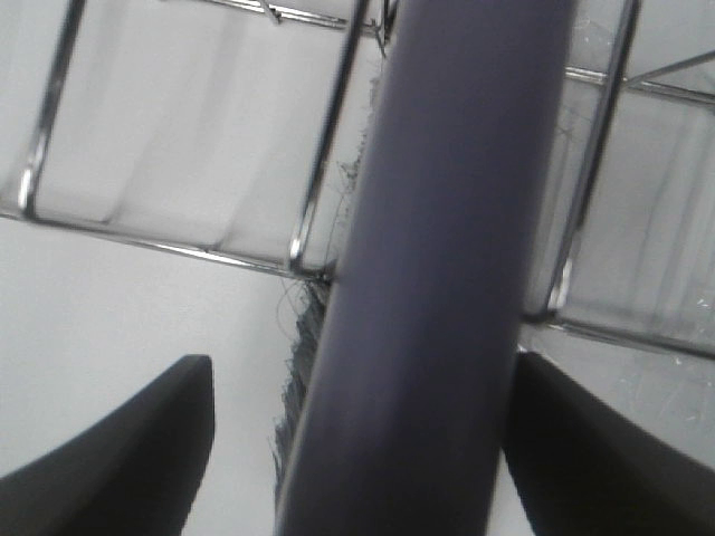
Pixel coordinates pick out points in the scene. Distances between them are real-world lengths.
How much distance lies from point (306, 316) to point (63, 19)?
0.400 ft

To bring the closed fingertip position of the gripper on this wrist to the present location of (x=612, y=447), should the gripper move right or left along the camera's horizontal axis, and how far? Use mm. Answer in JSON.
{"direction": "right", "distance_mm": 36}

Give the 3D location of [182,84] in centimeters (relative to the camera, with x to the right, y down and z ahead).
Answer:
(-5.6, -5.2, 17.9)

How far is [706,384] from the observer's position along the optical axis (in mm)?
179

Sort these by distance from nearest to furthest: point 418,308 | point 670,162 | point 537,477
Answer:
point 418,308 < point 537,477 < point 670,162

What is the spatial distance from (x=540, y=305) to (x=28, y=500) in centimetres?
14.9

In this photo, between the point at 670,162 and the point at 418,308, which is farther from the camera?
the point at 670,162

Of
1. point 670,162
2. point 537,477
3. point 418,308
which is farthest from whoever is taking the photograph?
point 670,162

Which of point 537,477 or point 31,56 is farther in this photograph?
point 31,56

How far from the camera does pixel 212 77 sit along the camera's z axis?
18.0 cm

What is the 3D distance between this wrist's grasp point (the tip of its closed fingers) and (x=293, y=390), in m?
0.065

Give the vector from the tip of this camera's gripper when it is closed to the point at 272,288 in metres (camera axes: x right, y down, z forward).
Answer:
(-0.028, -0.018, 0.060)

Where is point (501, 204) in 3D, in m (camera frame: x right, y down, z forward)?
(0.021, -0.006, 0.083)

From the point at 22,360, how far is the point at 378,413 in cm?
14.9

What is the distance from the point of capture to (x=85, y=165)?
18.0 cm

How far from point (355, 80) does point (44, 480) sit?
0.465 ft

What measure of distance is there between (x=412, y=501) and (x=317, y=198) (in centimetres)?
11.2

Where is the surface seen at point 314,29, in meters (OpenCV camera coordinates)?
(-0.014, -0.070, 0.178)

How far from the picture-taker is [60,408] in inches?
7.16

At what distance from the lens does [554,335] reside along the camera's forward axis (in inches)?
7.07

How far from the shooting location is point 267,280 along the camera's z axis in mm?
181

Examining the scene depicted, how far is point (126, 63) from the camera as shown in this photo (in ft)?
0.588

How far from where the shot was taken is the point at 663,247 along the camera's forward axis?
178mm

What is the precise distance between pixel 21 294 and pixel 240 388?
3.00 inches

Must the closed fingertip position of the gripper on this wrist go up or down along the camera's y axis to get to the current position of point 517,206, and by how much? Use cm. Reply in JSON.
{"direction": "up", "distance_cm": 3.8}

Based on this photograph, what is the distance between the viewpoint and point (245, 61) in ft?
0.588

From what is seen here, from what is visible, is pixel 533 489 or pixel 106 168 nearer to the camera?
pixel 533 489
